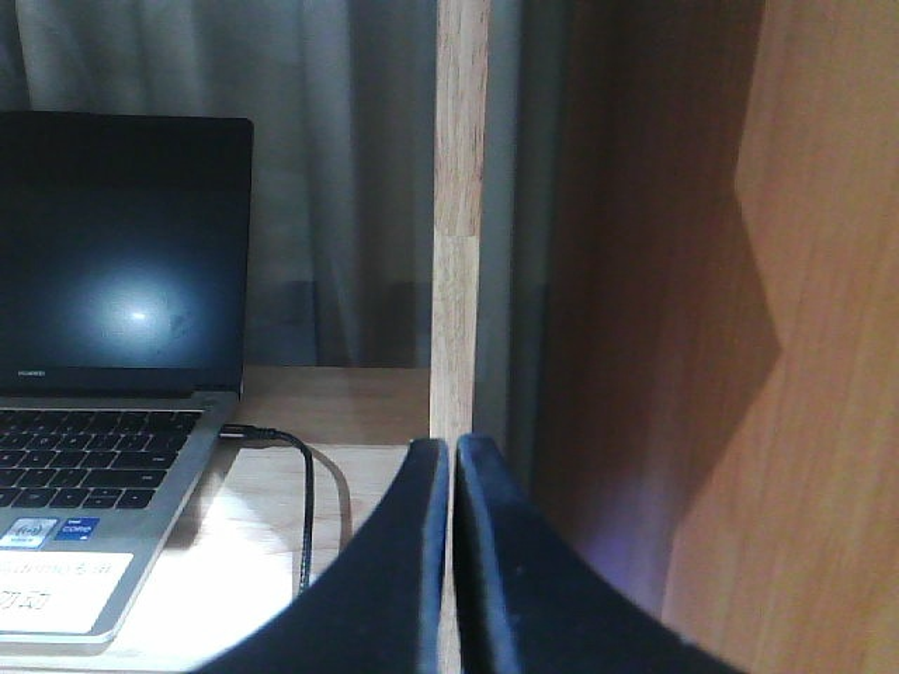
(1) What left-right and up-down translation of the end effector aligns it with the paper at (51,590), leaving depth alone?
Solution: left 19.0 centimeters and down 17.6 centimeters
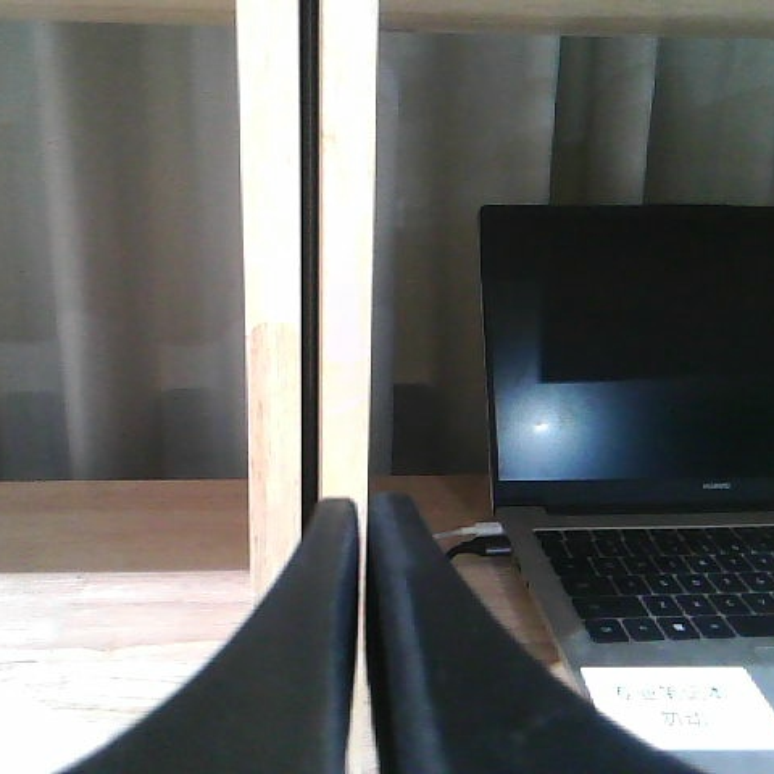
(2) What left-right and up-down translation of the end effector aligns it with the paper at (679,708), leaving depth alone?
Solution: right 14.9 centimeters and down 21.5 centimeters
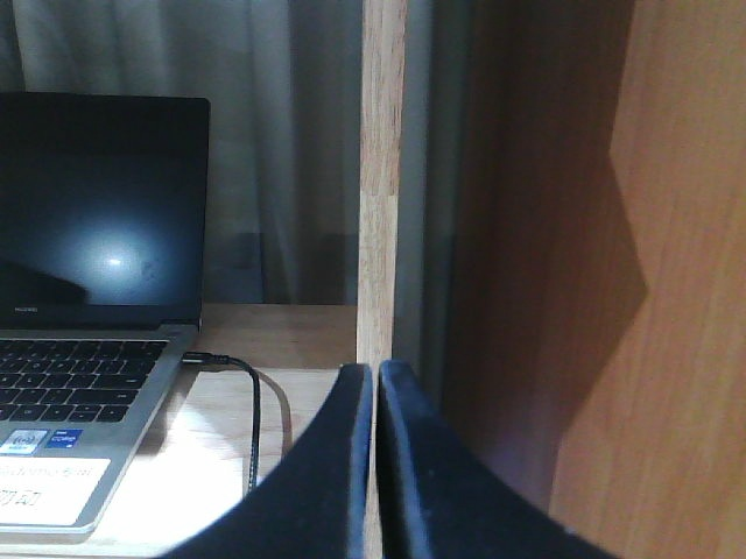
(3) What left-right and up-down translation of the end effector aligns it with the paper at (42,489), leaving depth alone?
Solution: left 19.0 centimeters and down 17.6 centimeters
